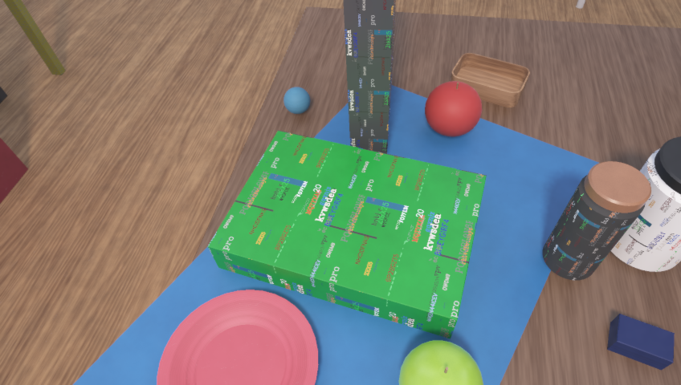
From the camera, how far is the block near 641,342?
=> 0.466 m
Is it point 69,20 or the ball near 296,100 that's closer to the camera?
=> the ball near 296,100
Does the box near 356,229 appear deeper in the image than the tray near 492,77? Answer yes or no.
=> no
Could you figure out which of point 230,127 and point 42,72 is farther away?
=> point 42,72
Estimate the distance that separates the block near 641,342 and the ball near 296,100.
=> 0.540 m
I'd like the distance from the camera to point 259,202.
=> 0.566 m
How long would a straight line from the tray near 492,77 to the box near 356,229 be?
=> 0.416 m
